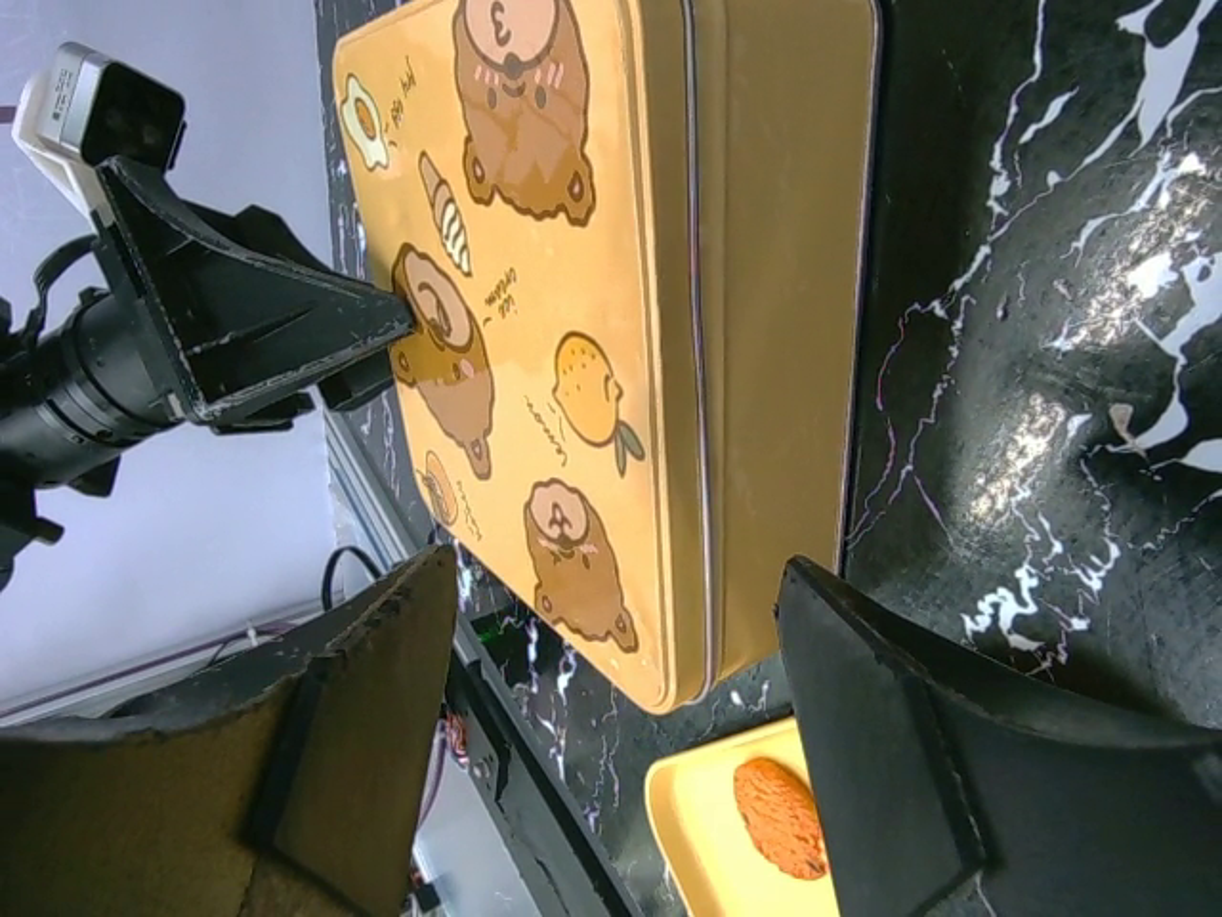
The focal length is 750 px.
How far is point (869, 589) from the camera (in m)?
0.20
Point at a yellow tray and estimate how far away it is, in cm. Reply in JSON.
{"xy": [722, 877], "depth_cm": 30.1}
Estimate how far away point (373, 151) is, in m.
0.25
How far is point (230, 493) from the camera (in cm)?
74.5
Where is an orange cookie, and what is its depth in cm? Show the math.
Pixel: (774, 801)
Edge pixels: (757, 759), (807, 879)
Apparent span = sqrt((807 - 757)^2 + (879 - 759)^2) = 130 px
Physical span ≈ 4.1 cm
Depth = focal length * physical span / apparent span = 750 * 4.1 / 130 = 23.7 cm
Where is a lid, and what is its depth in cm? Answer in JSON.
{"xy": [493, 113], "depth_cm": 17.9}
